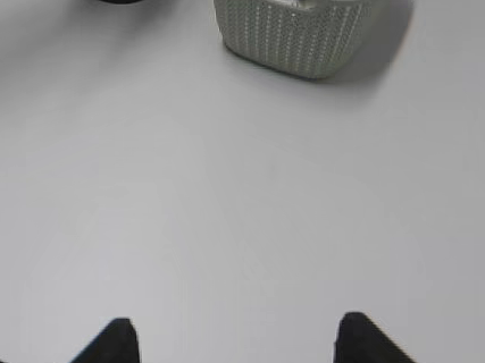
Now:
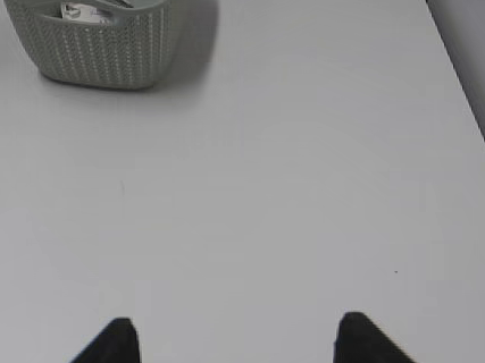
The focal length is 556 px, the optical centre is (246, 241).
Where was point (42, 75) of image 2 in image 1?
[225, 46]
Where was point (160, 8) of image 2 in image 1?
[359, 3]
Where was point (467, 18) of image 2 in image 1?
out of view
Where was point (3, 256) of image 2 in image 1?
[150, 211]
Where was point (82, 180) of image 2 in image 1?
[237, 156]
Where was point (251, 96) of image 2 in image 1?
[425, 110]
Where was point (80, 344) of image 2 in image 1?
[198, 313]
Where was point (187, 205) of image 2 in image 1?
[332, 207]
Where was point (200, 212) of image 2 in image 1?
[343, 217]
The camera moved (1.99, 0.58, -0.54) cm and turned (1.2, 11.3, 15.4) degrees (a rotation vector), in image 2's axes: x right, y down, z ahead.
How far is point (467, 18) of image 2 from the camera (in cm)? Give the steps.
In image 1: out of view, so can't triangulate
Depth ≈ 58.0 cm
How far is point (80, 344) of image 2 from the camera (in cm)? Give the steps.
In image 1: (198, 313)
Lens distortion: small
With the camera's turn undone = (198, 313) rotated by (-1.2, -11.3, -15.4) degrees = (109, 353)
Disparity in x = 109 - 80 = 29 px
Pixels from centre = 109 - 246 = -137 px
Depth = (focal length × move right - pixels from centre × move ahead) / disparity = (556 × 1.99 - (-137) × (-0.54)) / 29 = (1106.44 - 73.98) / 29 = 1032.46 / 29 = 35.6 cm
